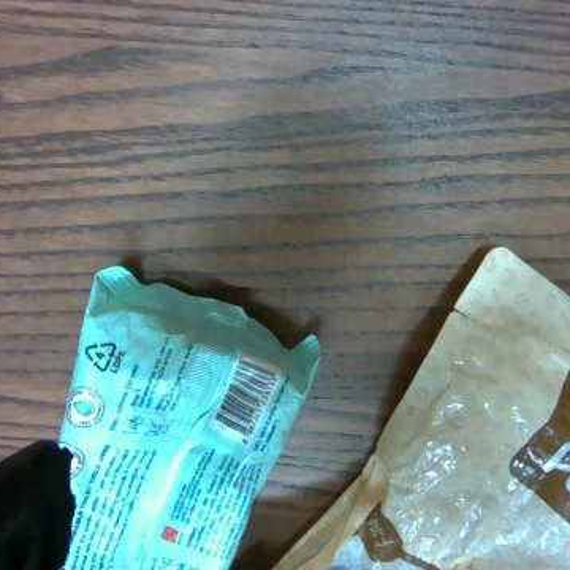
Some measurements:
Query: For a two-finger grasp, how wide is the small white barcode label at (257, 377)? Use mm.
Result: 14 mm
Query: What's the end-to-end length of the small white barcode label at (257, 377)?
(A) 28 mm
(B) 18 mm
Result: (A)
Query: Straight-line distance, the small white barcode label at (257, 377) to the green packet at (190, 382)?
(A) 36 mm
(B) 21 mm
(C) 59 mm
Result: (B)
